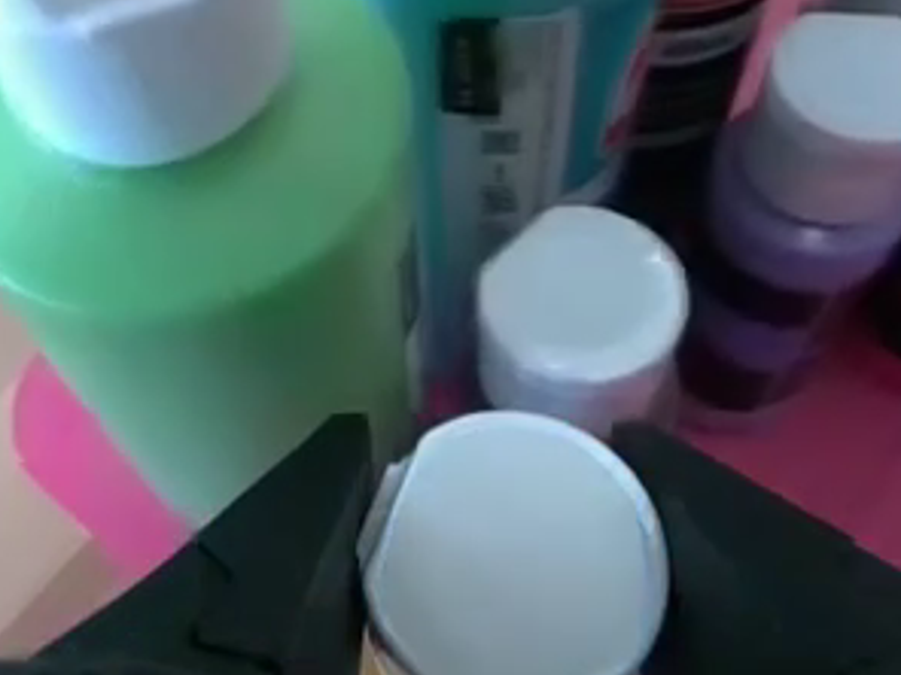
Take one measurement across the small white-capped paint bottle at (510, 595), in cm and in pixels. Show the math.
Real size ≈ 2.4 cm
Edge pixels: (369, 595), (665, 595)
Apparent size = 665 - 369 = 296 px
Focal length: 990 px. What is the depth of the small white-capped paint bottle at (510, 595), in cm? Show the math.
Distance = focal length · real size / apparent size = 990 · 2.4 / 296 = 8.0 cm
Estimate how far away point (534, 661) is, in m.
0.079
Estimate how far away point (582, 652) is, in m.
0.079
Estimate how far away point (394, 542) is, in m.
0.083
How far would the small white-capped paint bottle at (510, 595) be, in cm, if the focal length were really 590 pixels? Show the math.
Distance = focal length · real size / apparent size = 590 · 2.4 / 296 = 4.8 cm
